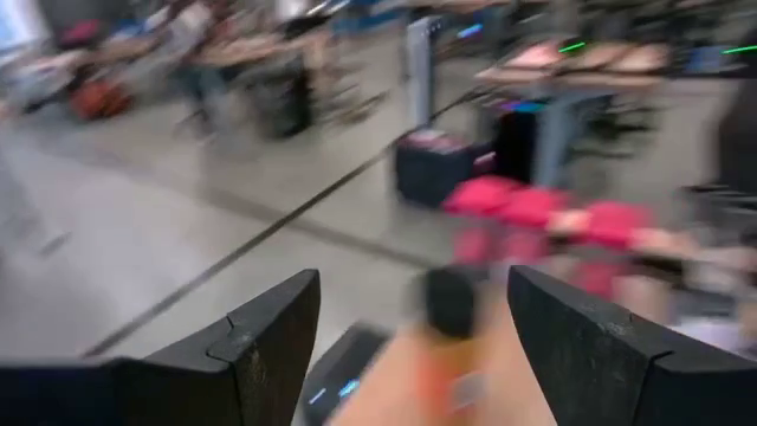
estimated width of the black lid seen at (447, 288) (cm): 3.1
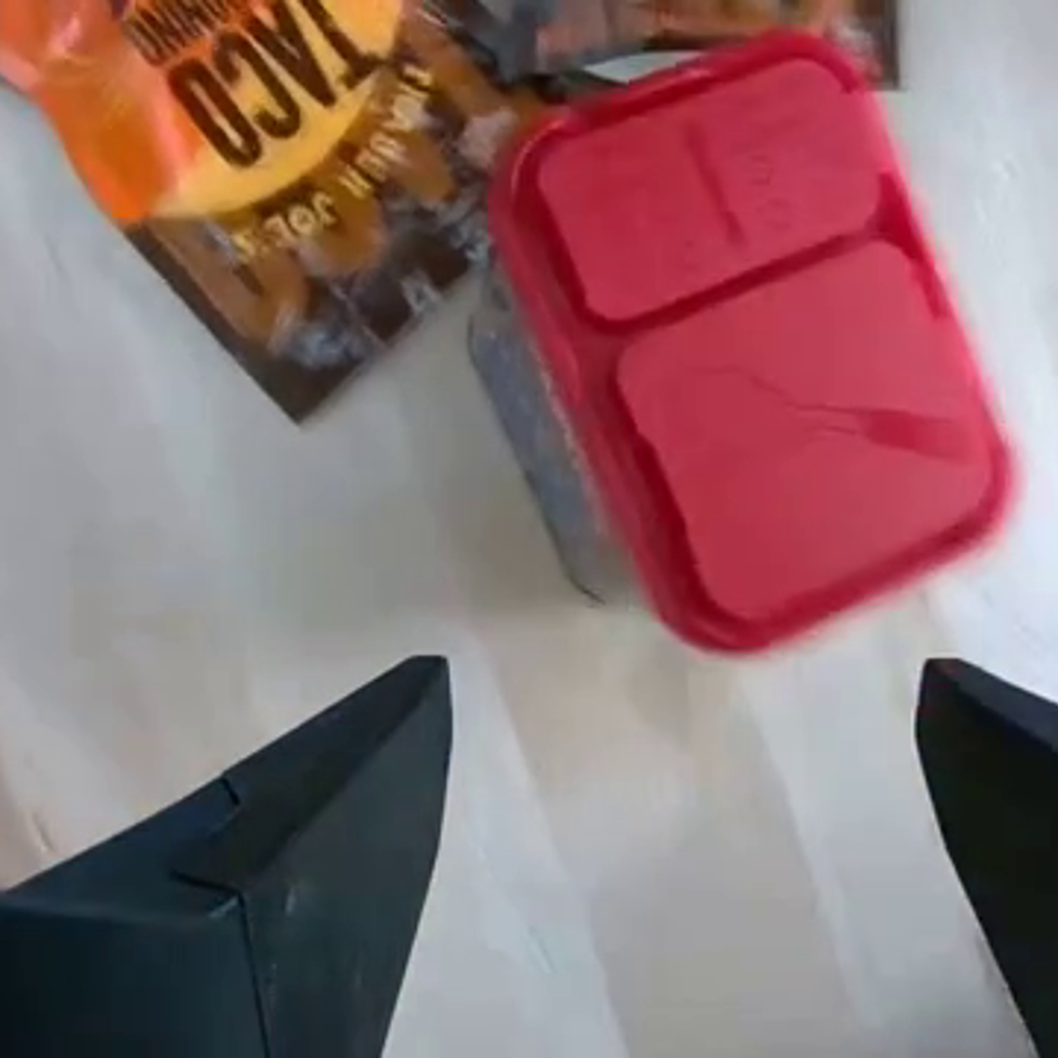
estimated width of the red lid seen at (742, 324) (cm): 4.7
